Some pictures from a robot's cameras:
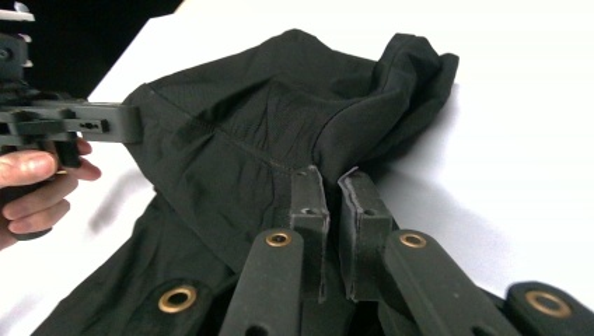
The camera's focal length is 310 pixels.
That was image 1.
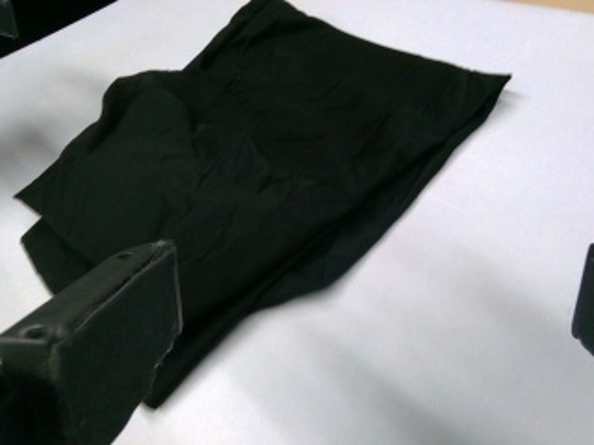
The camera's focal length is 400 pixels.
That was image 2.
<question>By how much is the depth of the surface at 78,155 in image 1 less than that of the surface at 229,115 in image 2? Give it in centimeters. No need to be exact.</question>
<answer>6 centimeters</answer>
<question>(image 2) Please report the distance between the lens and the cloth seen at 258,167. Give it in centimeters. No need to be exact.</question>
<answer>About 25 centimeters</answer>
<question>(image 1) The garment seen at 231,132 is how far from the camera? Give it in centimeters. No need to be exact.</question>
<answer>About 17 centimeters</answer>
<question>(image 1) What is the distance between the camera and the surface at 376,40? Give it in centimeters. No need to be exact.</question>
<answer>About 21 centimeters</answer>
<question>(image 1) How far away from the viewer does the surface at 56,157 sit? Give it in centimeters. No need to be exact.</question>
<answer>About 23 centimeters</answer>
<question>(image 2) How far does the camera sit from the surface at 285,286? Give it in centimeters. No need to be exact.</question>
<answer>About 19 centimeters</answer>
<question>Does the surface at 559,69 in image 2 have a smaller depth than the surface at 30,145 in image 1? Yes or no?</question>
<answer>No</answer>
